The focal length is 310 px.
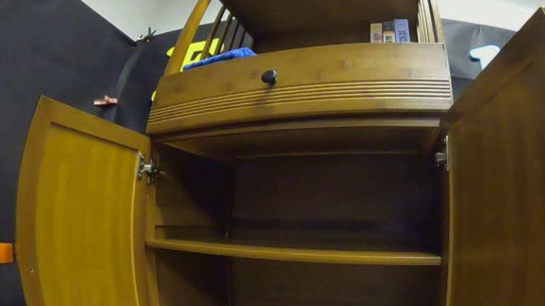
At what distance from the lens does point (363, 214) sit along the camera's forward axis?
2.490 ft

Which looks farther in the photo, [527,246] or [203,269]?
[203,269]

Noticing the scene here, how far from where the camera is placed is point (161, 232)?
60.3 centimetres

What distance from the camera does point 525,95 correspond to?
169 mm

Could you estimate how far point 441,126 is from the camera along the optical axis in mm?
395

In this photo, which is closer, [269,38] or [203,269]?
[203,269]

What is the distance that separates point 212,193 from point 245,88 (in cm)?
39.2

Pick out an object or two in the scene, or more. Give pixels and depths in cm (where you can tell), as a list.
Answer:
- shelf [296, 250]
- black knob [268, 77]: 50.0 cm
- brown shoe cabinet [305, 89]: 48.6 cm

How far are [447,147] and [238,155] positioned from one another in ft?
1.823

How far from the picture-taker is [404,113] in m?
0.420

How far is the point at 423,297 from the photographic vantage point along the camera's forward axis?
2.135 feet

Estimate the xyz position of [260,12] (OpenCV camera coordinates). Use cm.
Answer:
(-7.5, -52.8, 92.0)

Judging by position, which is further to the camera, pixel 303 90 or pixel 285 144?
pixel 285 144

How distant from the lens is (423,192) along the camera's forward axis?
0.720m

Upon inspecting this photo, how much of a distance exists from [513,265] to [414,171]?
61.7 cm

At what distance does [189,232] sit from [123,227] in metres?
0.230

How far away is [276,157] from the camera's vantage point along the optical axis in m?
0.905

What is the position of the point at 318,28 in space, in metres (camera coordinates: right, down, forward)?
(0.126, -0.500, 0.986)
